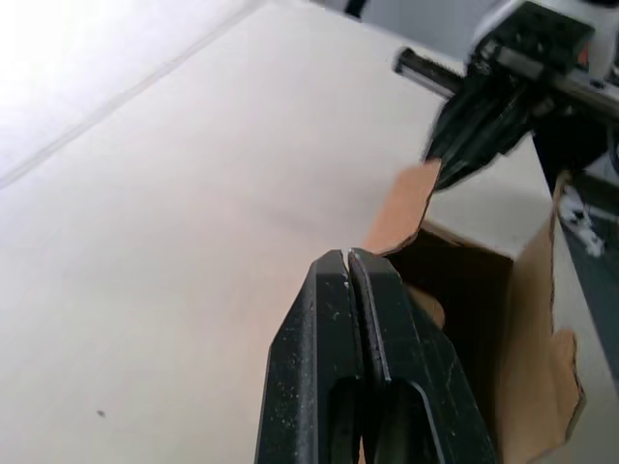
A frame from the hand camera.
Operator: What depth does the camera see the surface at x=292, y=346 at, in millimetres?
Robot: 63 millimetres
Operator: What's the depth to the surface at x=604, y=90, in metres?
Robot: 0.16 metres
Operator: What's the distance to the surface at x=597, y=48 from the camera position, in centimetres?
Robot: 17 centimetres
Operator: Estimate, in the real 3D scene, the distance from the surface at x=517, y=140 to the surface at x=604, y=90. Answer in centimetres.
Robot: 4 centimetres
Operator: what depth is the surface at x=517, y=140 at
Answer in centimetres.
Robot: 16 centimetres
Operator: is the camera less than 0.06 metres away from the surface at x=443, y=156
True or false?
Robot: false
